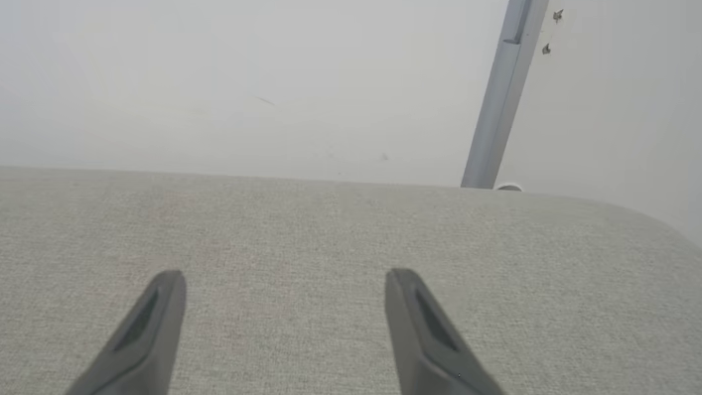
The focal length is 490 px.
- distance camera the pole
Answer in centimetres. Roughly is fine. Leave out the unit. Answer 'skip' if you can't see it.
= 57
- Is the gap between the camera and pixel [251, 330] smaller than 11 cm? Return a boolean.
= False
